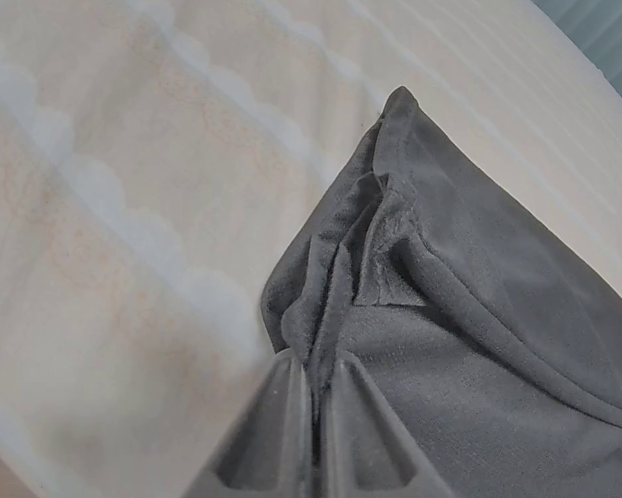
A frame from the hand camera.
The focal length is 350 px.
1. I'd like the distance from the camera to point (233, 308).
0.113 meters
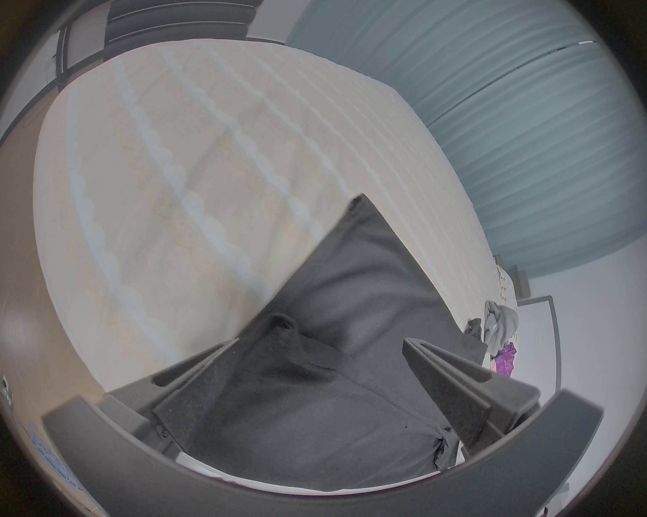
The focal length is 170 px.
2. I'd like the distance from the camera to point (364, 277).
0.184 meters
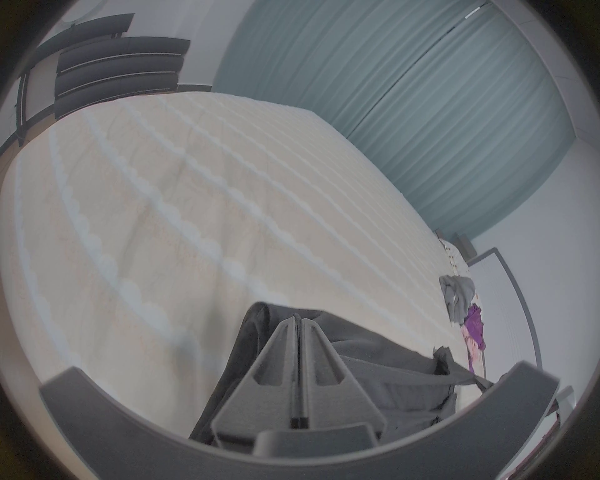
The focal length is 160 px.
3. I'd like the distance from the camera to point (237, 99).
0.405 meters
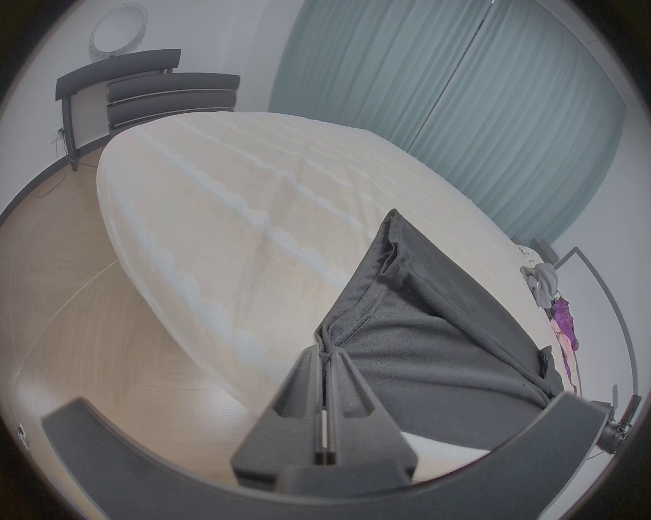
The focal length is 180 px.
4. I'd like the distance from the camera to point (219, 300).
0.090 meters
